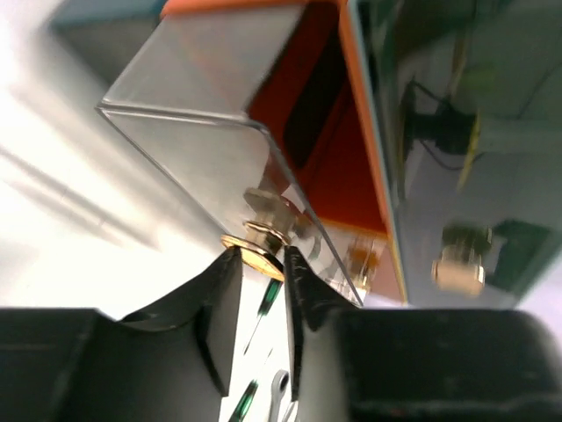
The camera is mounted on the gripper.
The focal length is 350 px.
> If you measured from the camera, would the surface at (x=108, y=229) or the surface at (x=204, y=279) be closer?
surface at (x=204, y=279)
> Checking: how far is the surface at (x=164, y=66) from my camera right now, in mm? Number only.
115
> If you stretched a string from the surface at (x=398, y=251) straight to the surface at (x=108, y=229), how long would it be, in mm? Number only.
189
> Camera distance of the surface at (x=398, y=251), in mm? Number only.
228
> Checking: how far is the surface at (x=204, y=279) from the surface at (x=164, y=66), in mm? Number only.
72
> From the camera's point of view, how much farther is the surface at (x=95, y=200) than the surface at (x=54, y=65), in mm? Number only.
34
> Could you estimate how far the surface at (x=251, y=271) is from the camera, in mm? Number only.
384
